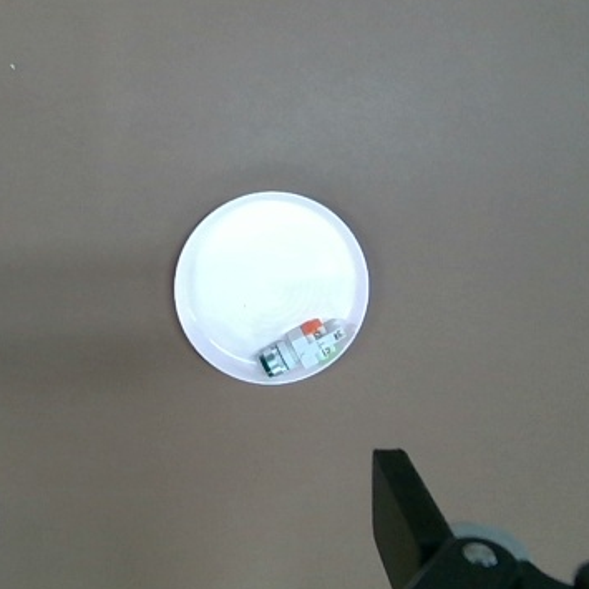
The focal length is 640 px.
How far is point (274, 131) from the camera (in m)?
0.61
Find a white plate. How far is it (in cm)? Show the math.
Position in the image: (272, 264)
Endpoints: (175, 288), (367, 288)
Span in pixels = 367 − 175 = 192 px
Real span ≈ 18.3 cm
Distance from the camera = focal length × real span / span in pixels = 640 × 18.3 / 192 = 61.0 cm
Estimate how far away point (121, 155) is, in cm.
61.2
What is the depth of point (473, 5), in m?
0.60
